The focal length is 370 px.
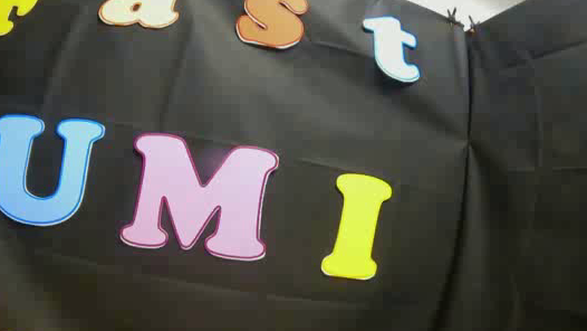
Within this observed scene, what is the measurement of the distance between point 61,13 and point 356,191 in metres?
1.00

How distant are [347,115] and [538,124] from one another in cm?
52.7

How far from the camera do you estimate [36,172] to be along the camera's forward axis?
0.73 m

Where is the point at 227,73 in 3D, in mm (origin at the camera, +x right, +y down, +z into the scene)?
(-161, -270, 889)

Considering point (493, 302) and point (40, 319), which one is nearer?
point (40, 319)

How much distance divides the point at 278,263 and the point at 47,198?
0.58 meters

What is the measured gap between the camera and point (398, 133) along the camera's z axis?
96.7 cm

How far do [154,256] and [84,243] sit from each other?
0.571 ft

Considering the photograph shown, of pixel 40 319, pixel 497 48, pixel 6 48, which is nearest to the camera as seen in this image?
pixel 40 319

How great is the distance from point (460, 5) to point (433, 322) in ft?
4.18

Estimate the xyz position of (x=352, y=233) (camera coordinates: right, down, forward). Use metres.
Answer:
(0.146, 0.185, 0.872)

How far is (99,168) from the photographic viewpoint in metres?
0.77

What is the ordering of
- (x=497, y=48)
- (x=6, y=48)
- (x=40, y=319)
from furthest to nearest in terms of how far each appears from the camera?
(x=497, y=48), (x=6, y=48), (x=40, y=319)

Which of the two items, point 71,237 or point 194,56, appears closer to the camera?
point 71,237

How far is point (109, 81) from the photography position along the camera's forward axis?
81.6cm

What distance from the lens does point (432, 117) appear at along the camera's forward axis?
1.01 m

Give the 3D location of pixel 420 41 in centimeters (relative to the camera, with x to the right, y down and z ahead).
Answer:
(41.0, -45.8, 106.5)

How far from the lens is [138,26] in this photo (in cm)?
86.3

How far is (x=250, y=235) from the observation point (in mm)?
814

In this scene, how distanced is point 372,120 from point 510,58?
52.5cm

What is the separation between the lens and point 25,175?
0.72m

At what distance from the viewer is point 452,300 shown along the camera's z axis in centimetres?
86.8
